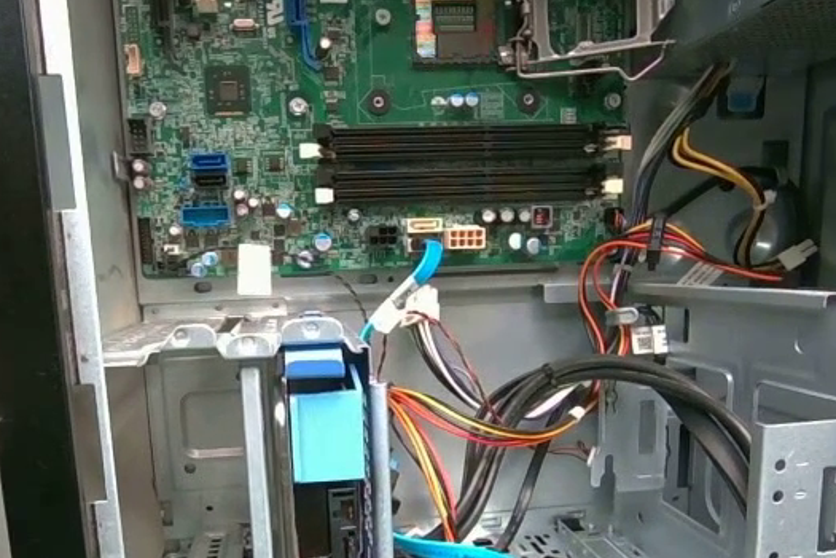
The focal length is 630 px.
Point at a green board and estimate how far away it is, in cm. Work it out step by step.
Pixel: (351, 7)
Edge pixels: (147, 124), (621, 117)
Apparent size = sqrt((621 - 147)^2 + (124 - 117)^2) = 474 px
True size ≈ 23.6 cm
Distance from the camera = focal length * true size / apparent size = 630 * 23.6 / 474 = 31.4 cm
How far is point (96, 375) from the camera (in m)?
0.165
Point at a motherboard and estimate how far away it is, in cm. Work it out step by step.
Pixel: (333, 118)
Edge pixels: (127, 125), (621, 114)
Apparent size = sqrt((621 - 127)^2 + (125 - 114)^2) = 494 px
True size ≈ 24.3 cm
Distance from the camera = focal length * true size / apparent size = 630 * 24.3 / 494 = 31.0 cm
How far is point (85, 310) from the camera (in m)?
0.162
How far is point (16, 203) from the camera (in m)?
0.150
